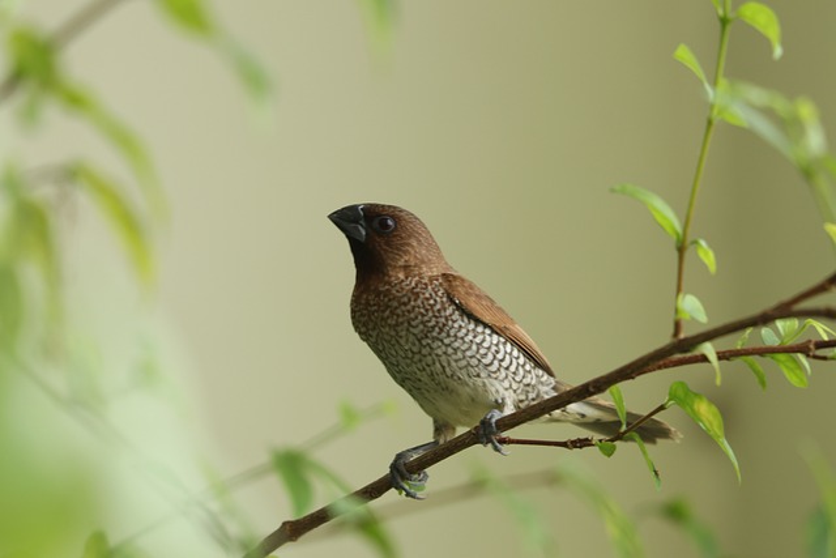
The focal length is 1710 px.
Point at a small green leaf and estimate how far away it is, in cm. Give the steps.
Pixel: (119, 217)
Edges: (81, 162), (153, 277)
Span in the image = sqrt((153 - 81)**2 + (277 - 162)**2) = 136 px
Actual span ~ 3.3 cm
Depth = focal length * actual span / span in the image = 1710 * 3.3 / 136 = 41.5 cm
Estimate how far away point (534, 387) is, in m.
0.547
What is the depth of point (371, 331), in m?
0.527
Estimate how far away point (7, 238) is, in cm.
38.4
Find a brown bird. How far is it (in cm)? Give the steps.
Pixel: (451, 337)
Edges: (328, 217), (652, 442)
Span in the image = sqrt((652 - 328)**2 + (442 - 217)**2) = 394 px
Actual span ~ 12.2 cm
Depth = focal length * actual span / span in the image = 1710 * 12.2 / 394 = 52.9 cm
